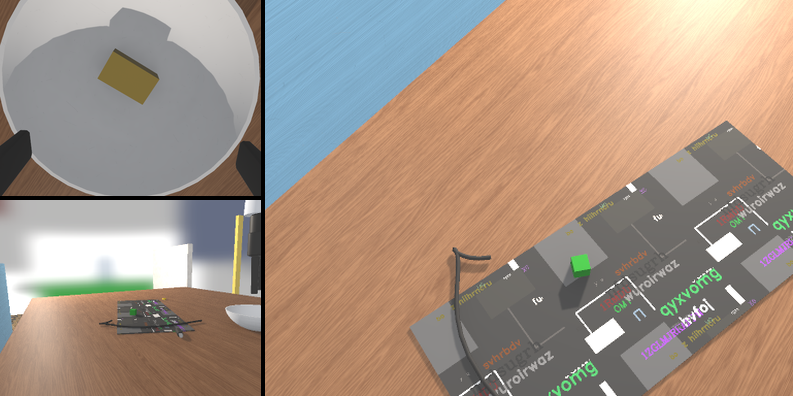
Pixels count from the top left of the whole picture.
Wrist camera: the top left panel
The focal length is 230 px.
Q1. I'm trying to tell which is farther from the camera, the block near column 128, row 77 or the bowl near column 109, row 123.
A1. bowl

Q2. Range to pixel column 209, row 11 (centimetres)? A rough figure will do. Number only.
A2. 15

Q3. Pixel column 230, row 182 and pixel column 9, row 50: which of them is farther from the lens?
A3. pixel column 230, row 182

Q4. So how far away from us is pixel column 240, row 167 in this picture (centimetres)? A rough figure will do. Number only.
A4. 10

